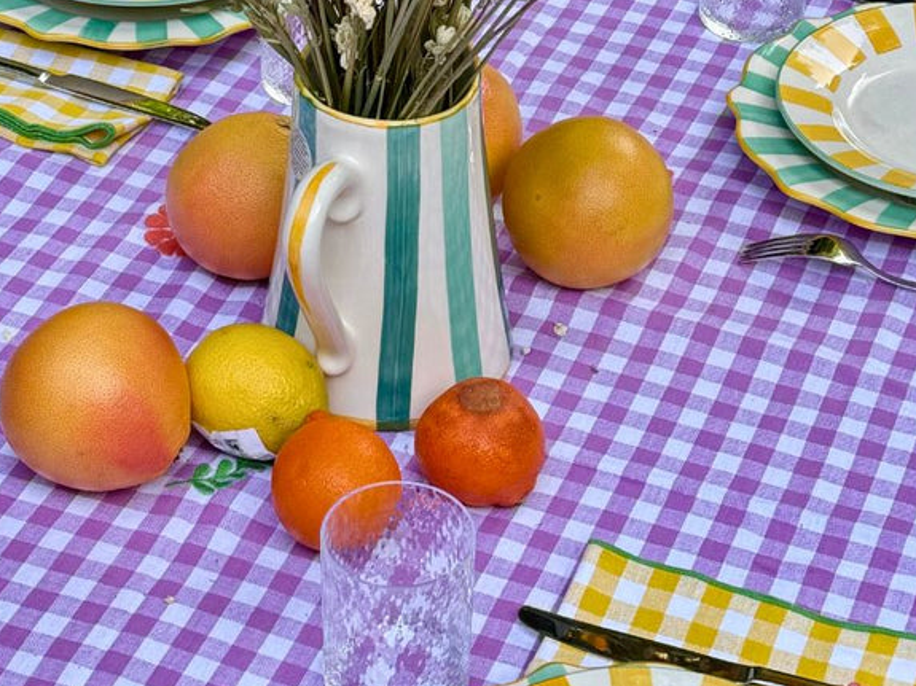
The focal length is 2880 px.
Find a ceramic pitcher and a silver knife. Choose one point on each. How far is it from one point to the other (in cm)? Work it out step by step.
Ceramic pitcher: at (389, 258), depth: about 147.8 cm
Silver knife: at (773, 678), depth: about 138.8 cm
Offset in the image plane: about 27.6 cm
Depth offset = 147.8 - 138.8 = 9.0 cm
Distance = sqrt(offset in the image plane^2 + depth offset^2) = sqrt(27.6^2 + 9.0^2) = 29.0 cm
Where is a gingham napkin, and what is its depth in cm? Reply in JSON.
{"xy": [782, 650], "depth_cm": 142.2}
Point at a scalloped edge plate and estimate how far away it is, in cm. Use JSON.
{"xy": [45, 11], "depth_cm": 180.9}
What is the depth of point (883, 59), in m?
1.779
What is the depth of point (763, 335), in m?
1.616
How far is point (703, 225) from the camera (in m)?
1.691
